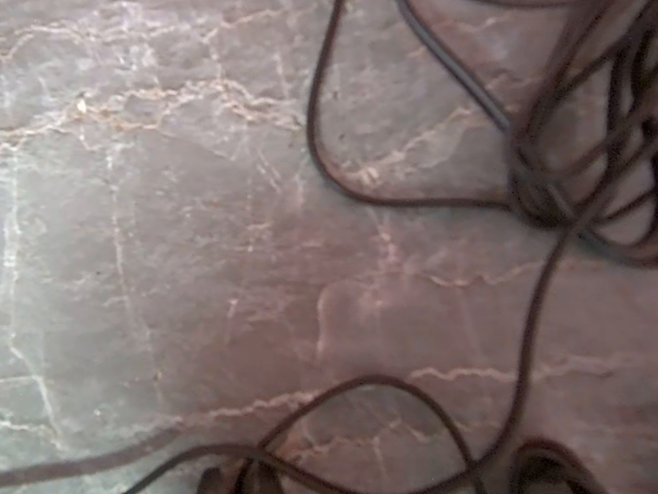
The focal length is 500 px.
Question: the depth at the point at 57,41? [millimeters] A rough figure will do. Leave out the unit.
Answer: 97

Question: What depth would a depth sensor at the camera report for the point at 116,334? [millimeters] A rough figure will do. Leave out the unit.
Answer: 99

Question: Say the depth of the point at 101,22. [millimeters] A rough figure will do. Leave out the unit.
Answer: 98

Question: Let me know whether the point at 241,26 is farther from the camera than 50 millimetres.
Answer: Yes

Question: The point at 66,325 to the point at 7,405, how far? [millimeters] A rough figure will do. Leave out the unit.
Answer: 21

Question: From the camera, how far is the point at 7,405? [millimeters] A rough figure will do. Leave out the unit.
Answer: 97

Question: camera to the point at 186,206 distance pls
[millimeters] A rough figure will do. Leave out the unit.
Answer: 100

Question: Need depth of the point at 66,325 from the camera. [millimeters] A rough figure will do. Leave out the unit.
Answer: 98

